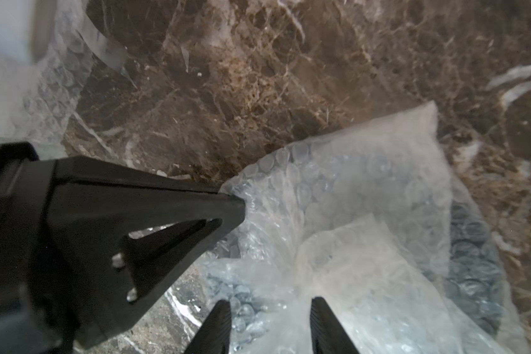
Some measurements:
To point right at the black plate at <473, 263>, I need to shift 103 millimetres right and 7 millimetres up.
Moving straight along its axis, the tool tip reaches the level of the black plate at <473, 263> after 20 millimetres.
